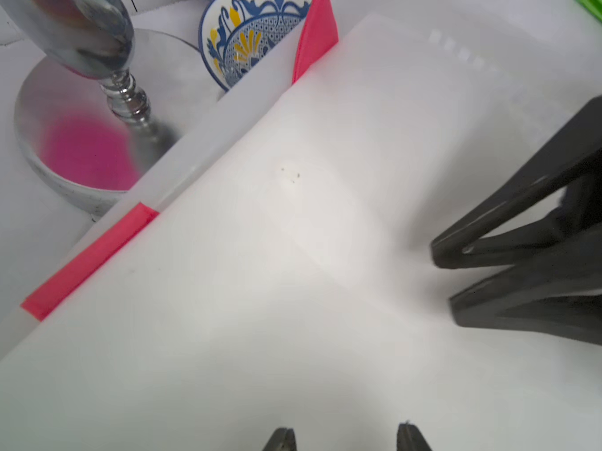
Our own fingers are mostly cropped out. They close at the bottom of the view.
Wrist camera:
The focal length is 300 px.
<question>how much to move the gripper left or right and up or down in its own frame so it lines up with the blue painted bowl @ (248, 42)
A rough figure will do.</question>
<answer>left 7 cm, then up 13 cm</answer>
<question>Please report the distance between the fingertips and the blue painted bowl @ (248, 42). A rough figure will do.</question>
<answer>26 cm</answer>
